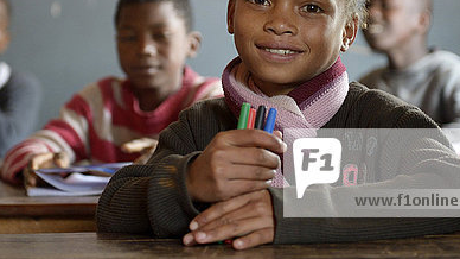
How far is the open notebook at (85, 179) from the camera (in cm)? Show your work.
Endpoints: (35, 171), (131, 164)
Actual size ~ 20.4 cm
Size in the image = sqrt((131 - 35)**2 + (171 - 164)**2) = 96 px
Focal length ~ 780 px
Distance from the camera = focal length * actual size / size in the image = 780 * 20.4 / 96 = 165.7 cm
